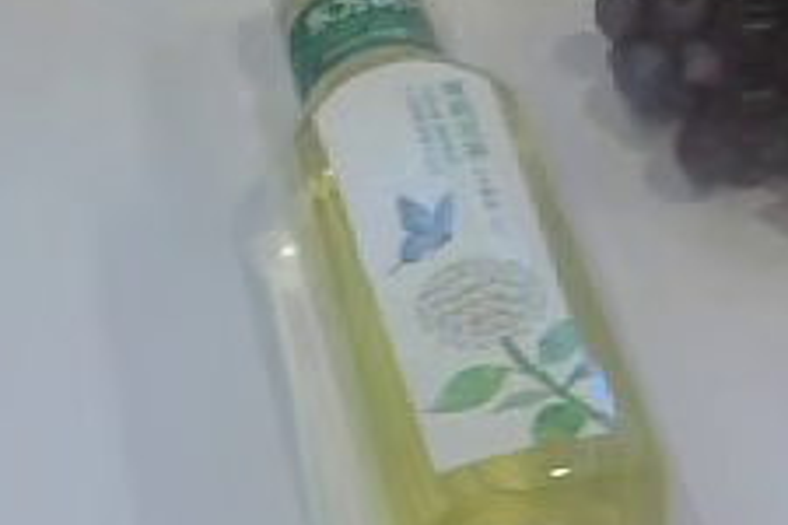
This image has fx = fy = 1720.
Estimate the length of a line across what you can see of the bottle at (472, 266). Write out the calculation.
Actual span ~ 6.1 cm
Edges: (319, 307), (573, 240)
Apparent span = sqrt((573 - 319)**2 + (307 - 240)**2) = 263 px
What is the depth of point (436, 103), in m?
0.413
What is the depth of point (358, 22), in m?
0.447
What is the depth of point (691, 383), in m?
0.436
